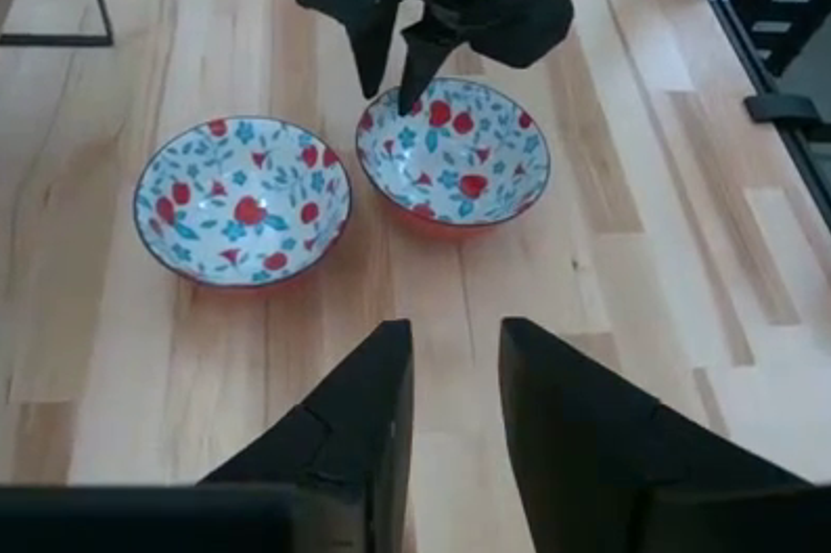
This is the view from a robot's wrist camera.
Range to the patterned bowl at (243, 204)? 43.1 cm.
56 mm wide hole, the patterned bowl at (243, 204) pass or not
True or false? False.
